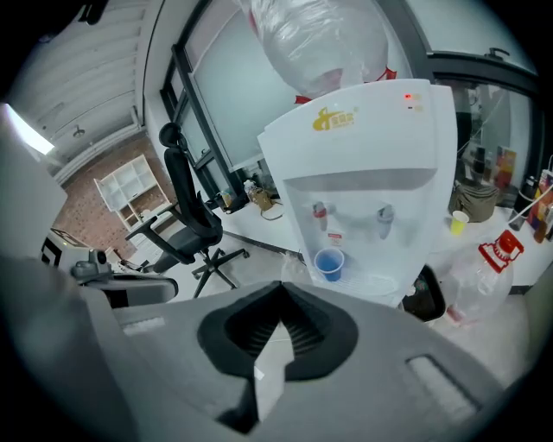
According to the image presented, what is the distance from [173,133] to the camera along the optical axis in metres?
0.634

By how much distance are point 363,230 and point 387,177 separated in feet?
0.394

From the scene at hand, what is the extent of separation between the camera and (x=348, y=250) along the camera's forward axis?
0.299 m

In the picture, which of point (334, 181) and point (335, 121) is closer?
point (335, 121)

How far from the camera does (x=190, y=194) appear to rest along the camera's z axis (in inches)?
30.47

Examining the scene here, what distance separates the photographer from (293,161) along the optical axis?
0.212 meters

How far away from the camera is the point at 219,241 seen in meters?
0.959

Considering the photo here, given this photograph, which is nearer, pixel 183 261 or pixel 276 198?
pixel 183 261

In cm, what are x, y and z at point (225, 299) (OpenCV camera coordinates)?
(-3.2, 4.8, 6.8)

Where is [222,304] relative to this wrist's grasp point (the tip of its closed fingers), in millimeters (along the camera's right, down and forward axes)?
(-24, -5, -44)

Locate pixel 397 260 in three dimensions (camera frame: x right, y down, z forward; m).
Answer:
(0.260, 0.090, 0.220)

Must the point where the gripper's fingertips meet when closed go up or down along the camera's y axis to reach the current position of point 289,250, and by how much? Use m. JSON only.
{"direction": "down", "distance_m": 0.198}

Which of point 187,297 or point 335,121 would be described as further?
point 187,297

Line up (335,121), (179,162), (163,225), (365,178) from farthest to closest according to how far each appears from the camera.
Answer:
(163,225)
(179,162)
(365,178)
(335,121)

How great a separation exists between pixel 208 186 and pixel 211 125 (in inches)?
45.51

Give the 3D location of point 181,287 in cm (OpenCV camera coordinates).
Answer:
(-112.3, 79.0, 119.1)

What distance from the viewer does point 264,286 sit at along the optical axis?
0.326 feet

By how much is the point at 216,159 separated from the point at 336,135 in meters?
1.528

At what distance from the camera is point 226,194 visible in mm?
1498

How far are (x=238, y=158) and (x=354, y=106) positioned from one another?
4.568ft

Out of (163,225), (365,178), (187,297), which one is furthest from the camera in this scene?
(163,225)

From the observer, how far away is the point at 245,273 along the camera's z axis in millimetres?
1090

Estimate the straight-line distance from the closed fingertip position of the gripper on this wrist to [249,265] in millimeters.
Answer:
1145

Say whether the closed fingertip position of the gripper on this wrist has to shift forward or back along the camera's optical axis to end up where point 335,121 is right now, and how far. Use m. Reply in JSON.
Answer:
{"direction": "forward", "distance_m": 0.029}

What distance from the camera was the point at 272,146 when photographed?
0.217m

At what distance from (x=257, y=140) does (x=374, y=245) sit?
3.693 ft

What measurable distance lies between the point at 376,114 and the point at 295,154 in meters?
0.130
